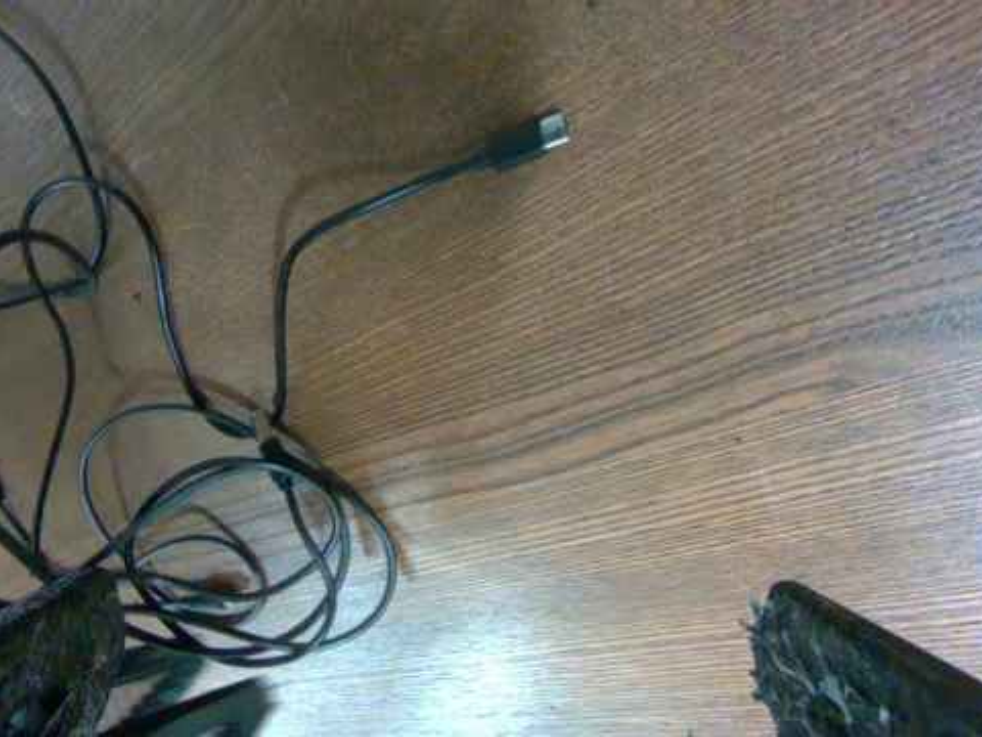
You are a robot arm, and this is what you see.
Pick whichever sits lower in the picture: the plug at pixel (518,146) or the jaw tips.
the jaw tips

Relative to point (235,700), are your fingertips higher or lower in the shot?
higher

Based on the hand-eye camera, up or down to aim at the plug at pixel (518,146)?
up

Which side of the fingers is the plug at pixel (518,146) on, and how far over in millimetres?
20 millimetres to the right

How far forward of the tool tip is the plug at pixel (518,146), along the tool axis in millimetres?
about 129 millimetres

